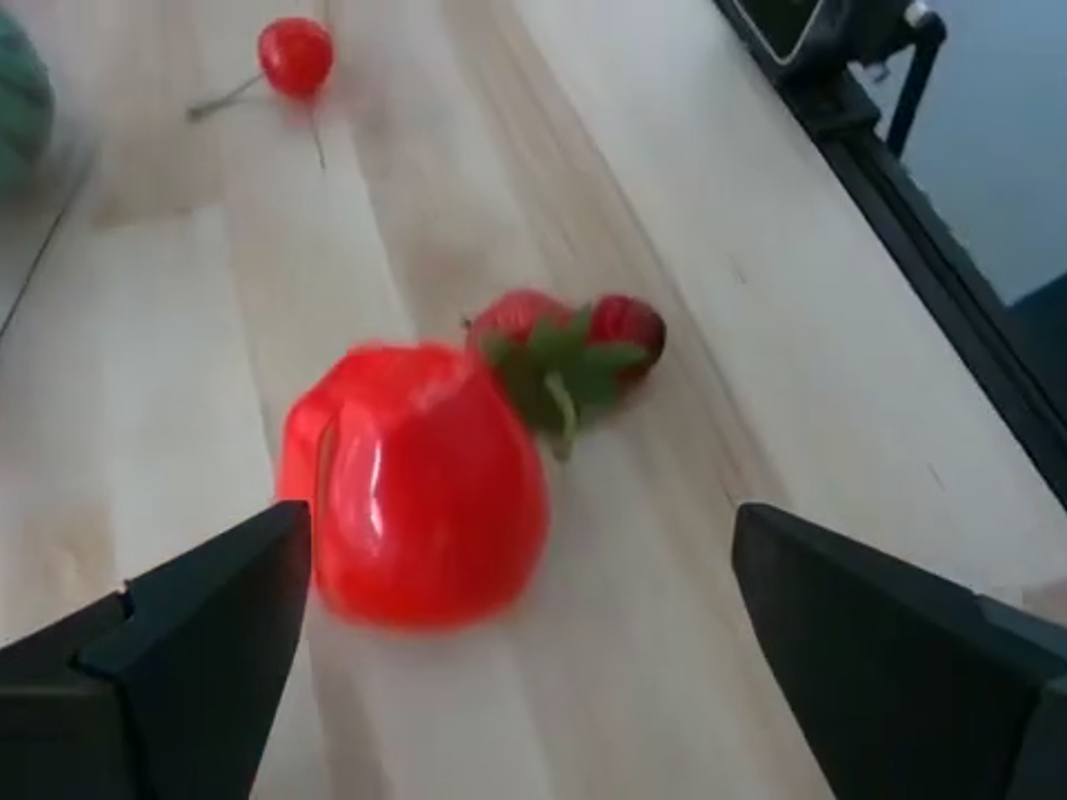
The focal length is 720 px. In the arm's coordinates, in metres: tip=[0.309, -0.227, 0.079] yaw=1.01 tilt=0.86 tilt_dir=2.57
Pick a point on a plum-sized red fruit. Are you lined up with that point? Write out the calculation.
Plum-sized red fruit: at (407, 481)
Going straight down, the gripper lands at: (505, 608)
Error right in the picture ≈ -0.020 m
Error up in the picture ≈ 0.018 m
Picture right, in the arm's axes = (cos(yaw), sin(yaw)) = (cos(1.01), sin(1.01)) = (0.532, 0.847)
Picture up, in the arm's axes = (-sin(yaw), cos(yaw)) = (-0.847, 0.532)
Move = error right × picture right + error up × picture up = -0.020 × (0.532, 0.847) + 0.018 × (-0.847, 0.532) = (-0.026, -0.007) m
New position = tip + move = (0.309, -0.227) + (-0.026, -0.007) = (0.283, -0.234) m
Length of the move = √((-0.026)² + (-0.007)²) = 0.027 m
Lined up (within 0.02 m)? 0.027 ≥ 0.02, so no
